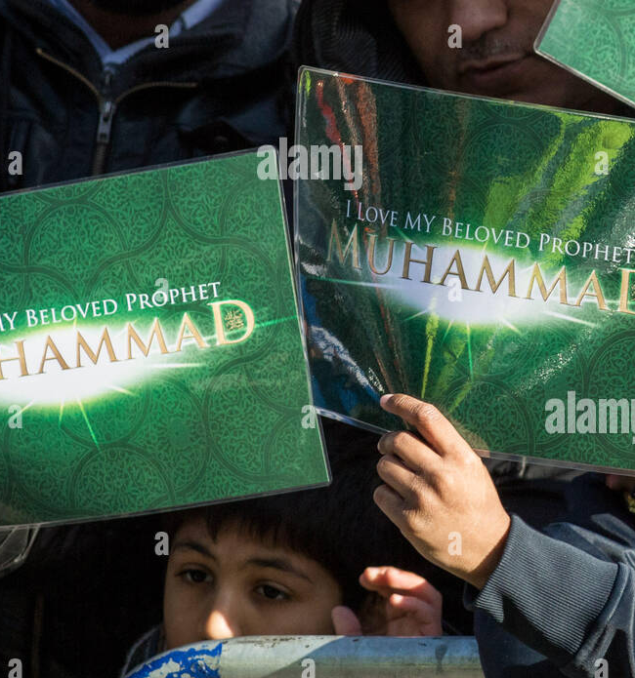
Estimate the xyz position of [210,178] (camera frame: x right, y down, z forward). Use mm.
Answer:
(-133, -200, 2331)

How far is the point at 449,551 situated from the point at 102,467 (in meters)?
0.46

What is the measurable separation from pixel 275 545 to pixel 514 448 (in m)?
0.59

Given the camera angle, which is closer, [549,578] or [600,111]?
[549,578]

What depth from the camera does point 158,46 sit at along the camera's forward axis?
291 centimetres

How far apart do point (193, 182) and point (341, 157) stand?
0.62ft

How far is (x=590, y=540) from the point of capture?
2346 millimetres

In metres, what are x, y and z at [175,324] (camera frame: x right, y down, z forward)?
(-0.18, -0.02, 2.34)

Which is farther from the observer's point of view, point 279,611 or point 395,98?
point 279,611

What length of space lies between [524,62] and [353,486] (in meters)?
0.68

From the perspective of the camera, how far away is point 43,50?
2.92 metres

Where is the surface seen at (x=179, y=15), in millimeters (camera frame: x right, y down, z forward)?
(-222, -520, 3002)

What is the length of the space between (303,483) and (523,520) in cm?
29

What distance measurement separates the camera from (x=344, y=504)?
2.74 meters

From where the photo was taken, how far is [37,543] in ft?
8.79

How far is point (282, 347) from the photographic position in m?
2.33

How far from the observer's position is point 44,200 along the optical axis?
2.35 meters

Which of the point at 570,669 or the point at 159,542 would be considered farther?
the point at 159,542

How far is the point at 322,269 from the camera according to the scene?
2361 mm

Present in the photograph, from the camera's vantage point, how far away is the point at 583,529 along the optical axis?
7.83ft

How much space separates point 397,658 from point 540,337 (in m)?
0.42
